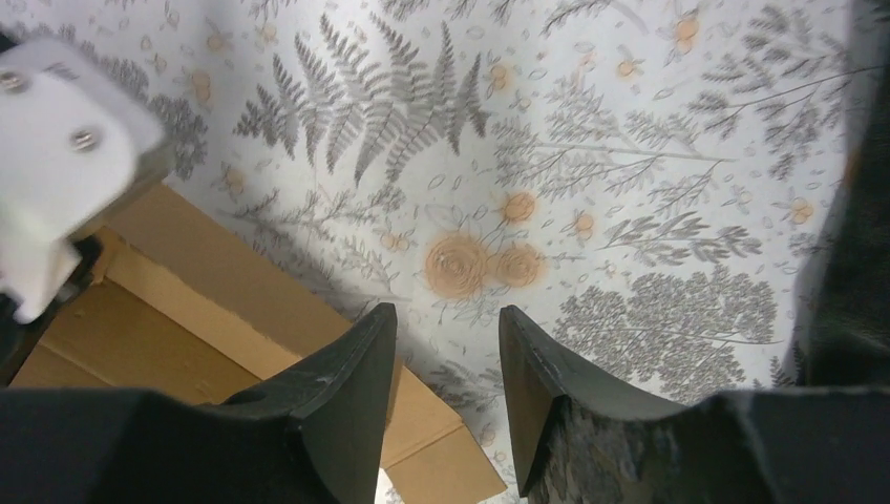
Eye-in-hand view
### Find the cloth located at (567, 158) in the image. Is the box located at (193, 319) to the right or left of it?
left

### Relative to where the box located at (193, 319) is in the frame, is the cloth located at (567, 158) up or down?
up

### After a forward step of 10 centimeters, would the gripper's fingertips sit beyond the box located at (193, 319)? Return a boolean.
True

